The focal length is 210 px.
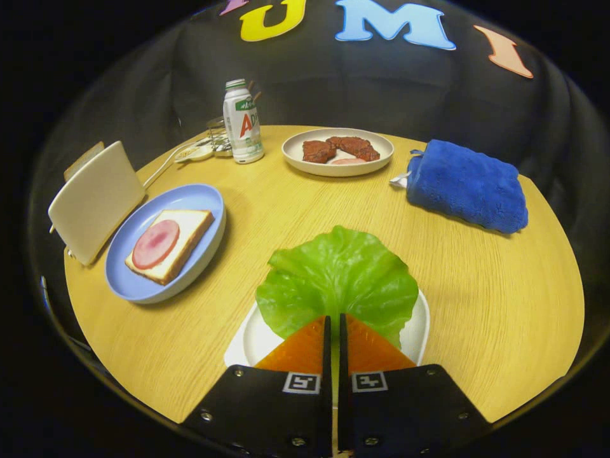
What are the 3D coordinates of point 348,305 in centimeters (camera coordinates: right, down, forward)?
(3.2, 6.7, 14.4)

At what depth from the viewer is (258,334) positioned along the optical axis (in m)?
0.142

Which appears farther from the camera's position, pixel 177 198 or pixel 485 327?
pixel 177 198

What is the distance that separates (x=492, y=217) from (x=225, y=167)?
0.472 m

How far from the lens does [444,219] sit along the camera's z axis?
0.222 m

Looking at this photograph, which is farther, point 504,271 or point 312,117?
point 312,117

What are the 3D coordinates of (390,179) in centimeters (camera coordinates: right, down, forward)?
(13.3, -9.1, 29.6)

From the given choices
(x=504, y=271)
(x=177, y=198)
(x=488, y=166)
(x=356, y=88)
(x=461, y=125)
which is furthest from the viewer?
(x=356, y=88)

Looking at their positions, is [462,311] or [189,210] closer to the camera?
[462,311]

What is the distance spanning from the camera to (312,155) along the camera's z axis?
0.323 meters

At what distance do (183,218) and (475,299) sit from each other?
0.357 m

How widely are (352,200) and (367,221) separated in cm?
4.9

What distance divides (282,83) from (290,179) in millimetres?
511

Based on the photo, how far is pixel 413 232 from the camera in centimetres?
21.1

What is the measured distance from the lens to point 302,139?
1.310 ft

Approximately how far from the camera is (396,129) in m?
0.485

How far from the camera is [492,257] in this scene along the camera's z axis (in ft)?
0.551

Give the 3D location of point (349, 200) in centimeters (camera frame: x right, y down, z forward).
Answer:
(5.8, -4.4, 26.6)

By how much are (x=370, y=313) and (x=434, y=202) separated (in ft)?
0.589

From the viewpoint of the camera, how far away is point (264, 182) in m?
0.317

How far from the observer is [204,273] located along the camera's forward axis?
0.195 meters

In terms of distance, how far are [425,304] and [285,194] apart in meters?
0.234

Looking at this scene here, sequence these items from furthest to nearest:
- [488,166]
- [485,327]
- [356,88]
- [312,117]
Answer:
[312,117]
[356,88]
[488,166]
[485,327]
